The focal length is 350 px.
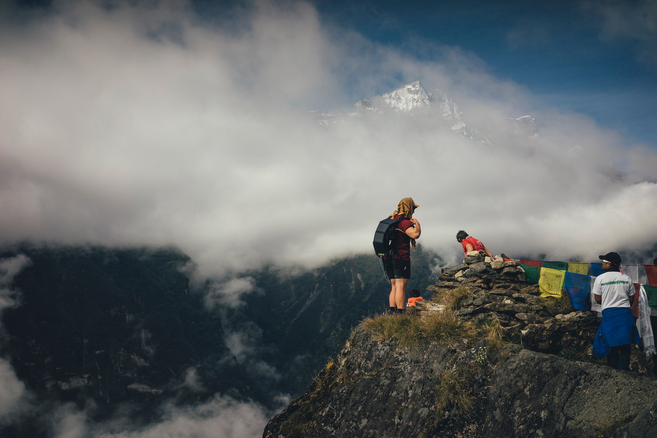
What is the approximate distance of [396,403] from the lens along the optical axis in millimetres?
8664

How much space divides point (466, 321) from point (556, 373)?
8.36 feet

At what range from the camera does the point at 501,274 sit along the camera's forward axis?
1144 centimetres

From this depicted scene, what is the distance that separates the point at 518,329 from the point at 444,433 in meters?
3.16

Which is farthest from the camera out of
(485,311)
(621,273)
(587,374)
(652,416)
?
(485,311)

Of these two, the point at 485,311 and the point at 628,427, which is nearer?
the point at 628,427

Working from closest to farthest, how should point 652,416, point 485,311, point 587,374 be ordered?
1. point 652,416
2. point 587,374
3. point 485,311

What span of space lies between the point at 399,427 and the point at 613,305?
561 cm

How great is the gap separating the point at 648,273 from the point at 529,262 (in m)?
5.11

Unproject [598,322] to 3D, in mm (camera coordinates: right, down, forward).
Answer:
(7214, 2752, 9266)

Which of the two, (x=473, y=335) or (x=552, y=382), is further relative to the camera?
(x=473, y=335)

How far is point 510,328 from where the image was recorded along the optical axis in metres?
8.61

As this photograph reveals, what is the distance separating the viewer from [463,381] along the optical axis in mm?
7711

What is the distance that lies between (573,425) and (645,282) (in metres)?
7.11

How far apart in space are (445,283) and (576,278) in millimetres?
3896

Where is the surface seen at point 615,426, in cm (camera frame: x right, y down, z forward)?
(480, 347, 581)

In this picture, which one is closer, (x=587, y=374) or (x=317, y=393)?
(x=587, y=374)

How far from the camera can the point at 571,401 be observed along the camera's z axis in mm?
6469

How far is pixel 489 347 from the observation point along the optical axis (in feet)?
26.2

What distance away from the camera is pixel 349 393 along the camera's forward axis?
980 cm

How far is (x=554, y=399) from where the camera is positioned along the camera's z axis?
6.61 metres

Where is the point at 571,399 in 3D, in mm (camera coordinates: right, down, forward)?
(4553, 3374, 6488)

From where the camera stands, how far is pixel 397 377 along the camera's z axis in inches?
359
